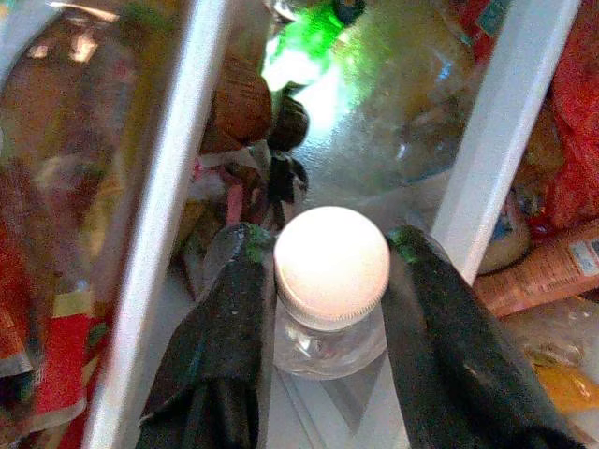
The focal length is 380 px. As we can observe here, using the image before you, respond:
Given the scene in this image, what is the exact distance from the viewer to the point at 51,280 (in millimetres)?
130

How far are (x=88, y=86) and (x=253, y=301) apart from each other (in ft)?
0.320

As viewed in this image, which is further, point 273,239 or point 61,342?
point 61,342

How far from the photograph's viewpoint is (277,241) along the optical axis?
0.298 ft

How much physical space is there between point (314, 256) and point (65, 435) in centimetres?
13.7

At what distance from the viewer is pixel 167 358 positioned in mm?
63

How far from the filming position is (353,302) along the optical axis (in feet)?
0.280

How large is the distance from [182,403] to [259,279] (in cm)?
2.6

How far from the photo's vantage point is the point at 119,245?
14.5 cm

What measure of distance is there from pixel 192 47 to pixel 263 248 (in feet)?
0.287

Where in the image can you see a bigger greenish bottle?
[307,45]

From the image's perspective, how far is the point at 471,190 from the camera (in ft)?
0.769

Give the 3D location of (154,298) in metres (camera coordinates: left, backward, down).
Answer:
(0.062, -0.159, 0.032)

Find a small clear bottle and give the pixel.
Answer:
(330,281)

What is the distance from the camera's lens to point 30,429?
0.137 metres

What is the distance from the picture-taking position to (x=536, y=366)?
13.31 inches

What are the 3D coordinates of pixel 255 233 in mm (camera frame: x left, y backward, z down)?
(11, -92, 2)

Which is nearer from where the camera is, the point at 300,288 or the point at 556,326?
the point at 300,288
